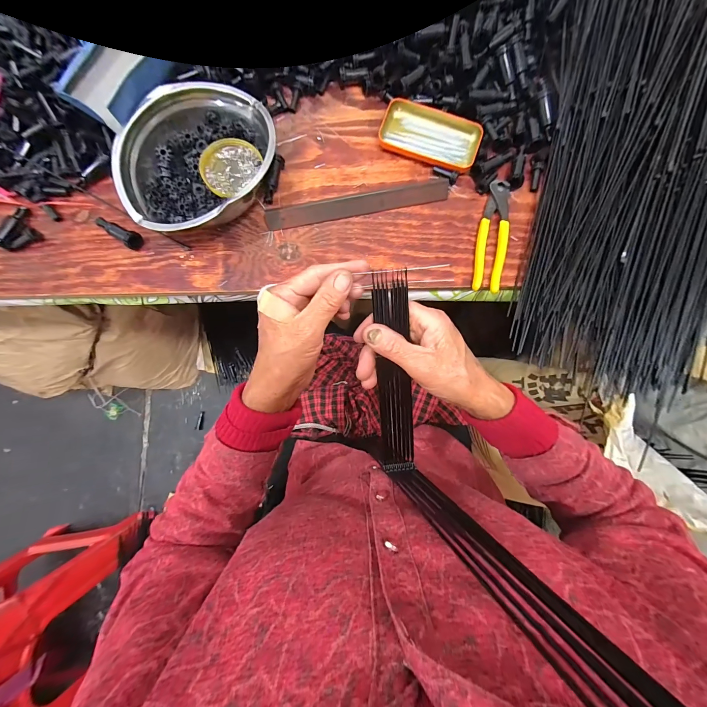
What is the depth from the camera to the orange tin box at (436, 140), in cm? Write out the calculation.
Edge pixels: (382, 119), (478, 151)
Real span parallel to the image plane ≈ 14.9 cm
Span in pixels = √((478 − 382)² + (151 − 119)²) = 101 px
Focal length ≈ 300 px
Depth = focal length × real span ÷ span in pixels = 300 × 14.9 ÷ 101 = 44.3 cm
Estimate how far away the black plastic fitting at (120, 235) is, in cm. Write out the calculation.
Edge pixels: (95, 222), (144, 243)
Real span parallel to the image plane ≈ 7.6 cm
Span in pixels = √((144 − 95)² + (243 − 222)²) = 53 px
Depth = focal length × real span ÷ span in pixels = 300 × 7.6 ÷ 53 = 43.0 cm
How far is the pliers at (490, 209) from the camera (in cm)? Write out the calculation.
Edge pixels: (495, 179), (477, 291)
Real span parallel to the image plane ≈ 16.2 cm
Span in pixels = √((495 − 477)² + (291 − 179)²) = 113 px
Depth = focal length × real span ÷ span in pixels = 300 × 16.2 ÷ 113 = 43.0 cm
